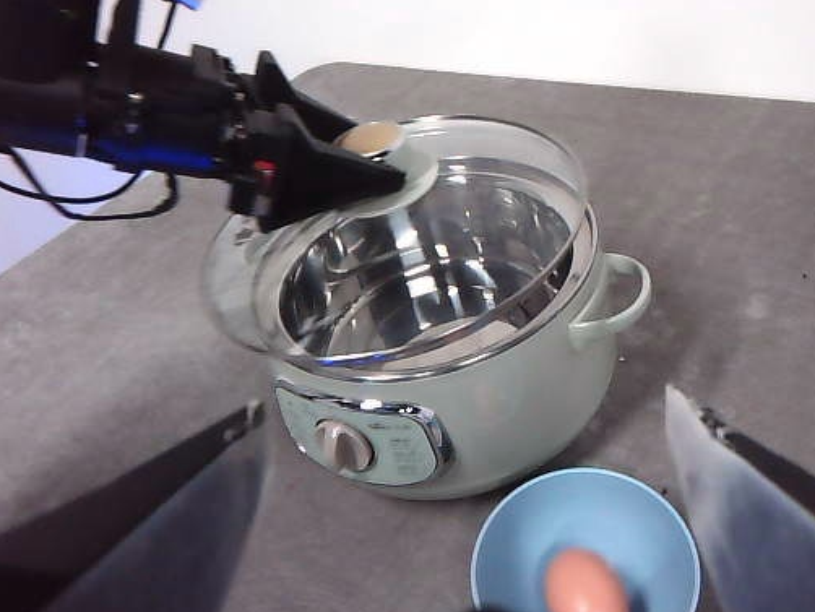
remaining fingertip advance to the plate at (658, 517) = 8.5 inches
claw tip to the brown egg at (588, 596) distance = 11.7 inches
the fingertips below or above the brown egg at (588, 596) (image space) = above
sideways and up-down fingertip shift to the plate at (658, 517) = right by 4.0 inches and down by 7.8 inches
